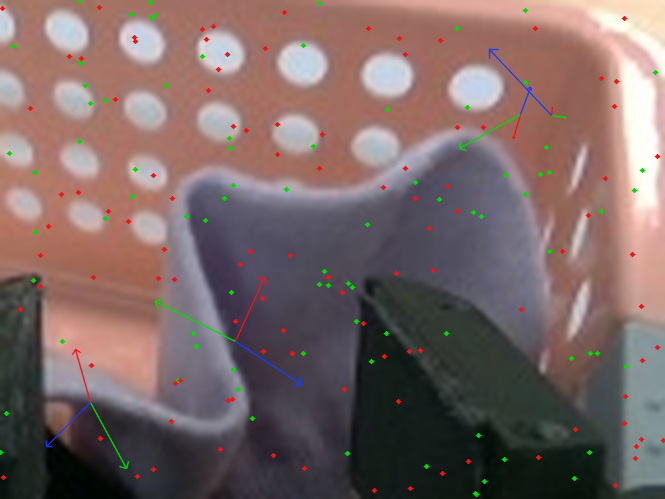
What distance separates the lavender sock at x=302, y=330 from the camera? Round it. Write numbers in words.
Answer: Six inches.
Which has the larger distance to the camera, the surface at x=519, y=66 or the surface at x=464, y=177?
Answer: The surface at x=519, y=66.
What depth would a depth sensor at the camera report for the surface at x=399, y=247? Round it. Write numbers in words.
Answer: Five inches.
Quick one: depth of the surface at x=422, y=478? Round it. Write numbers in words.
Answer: Three inches.
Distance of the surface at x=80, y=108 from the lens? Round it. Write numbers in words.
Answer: Eight inches.
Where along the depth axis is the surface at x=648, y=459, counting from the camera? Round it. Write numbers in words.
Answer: Five inches.
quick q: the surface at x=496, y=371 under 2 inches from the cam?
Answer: No.
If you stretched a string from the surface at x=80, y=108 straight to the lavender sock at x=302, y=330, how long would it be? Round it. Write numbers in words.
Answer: Three inches.
